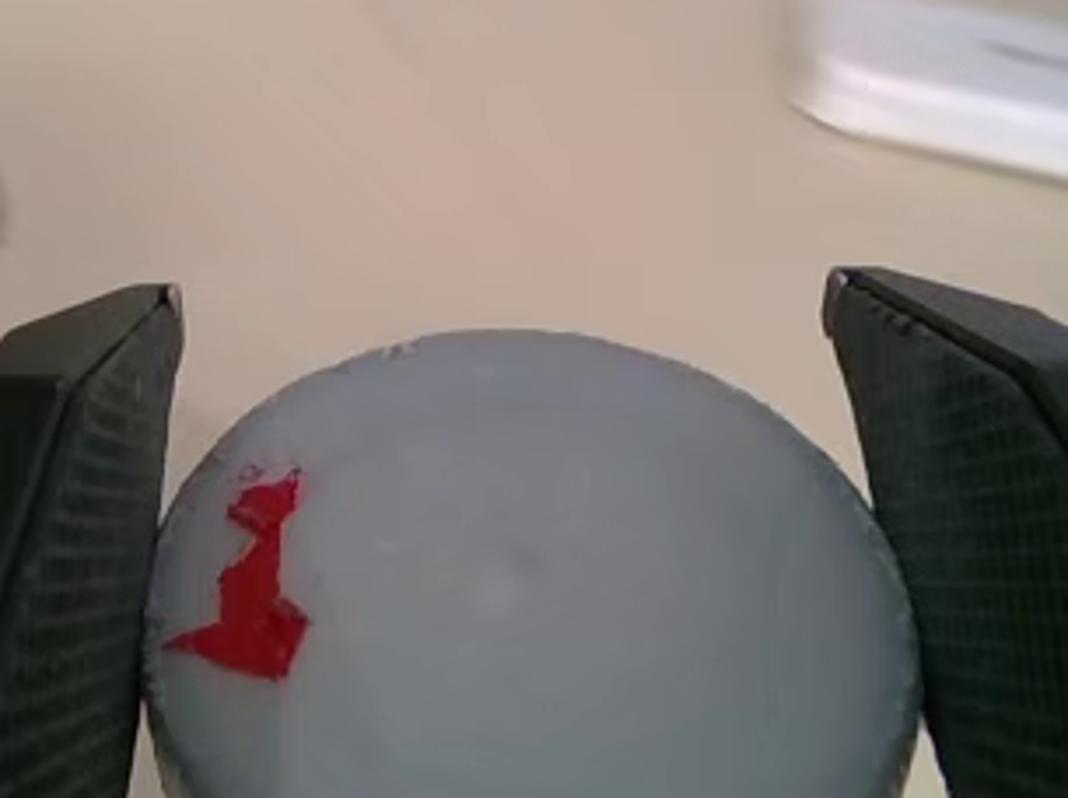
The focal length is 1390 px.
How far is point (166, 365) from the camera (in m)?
0.097
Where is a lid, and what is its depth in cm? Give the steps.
Pixel: (523, 666)
Opposite edges: (145, 684), (919, 684)
Size in pixels = 919 - 145 = 774 px
Real size: about 4.5 cm
Depth = focal length * real size / size in pixels = 1390 * 4.5 / 774 = 8.1 cm
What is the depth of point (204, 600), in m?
0.083
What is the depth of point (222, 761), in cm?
7.6
